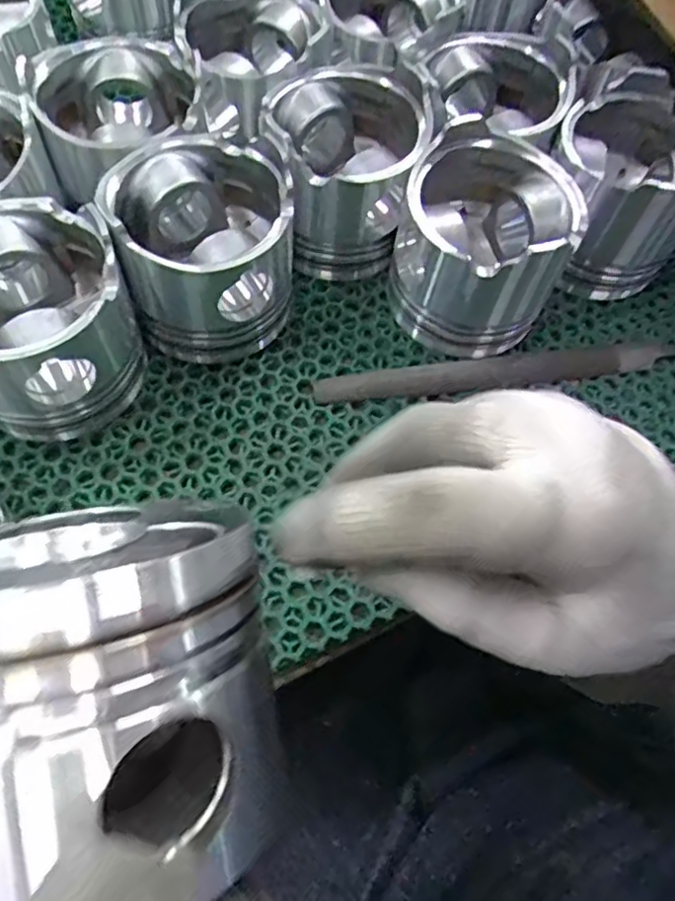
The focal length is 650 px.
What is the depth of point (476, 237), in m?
0.313
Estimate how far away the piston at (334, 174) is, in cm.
37.8
